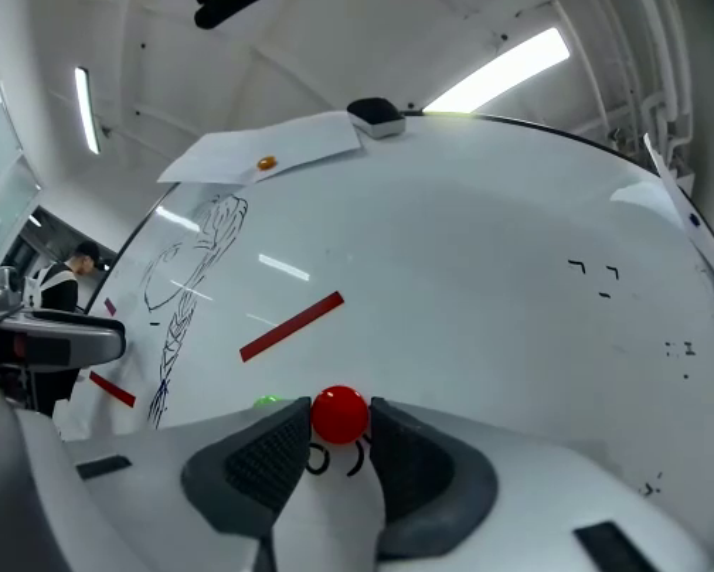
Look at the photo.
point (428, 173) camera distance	20.7 cm
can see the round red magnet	yes
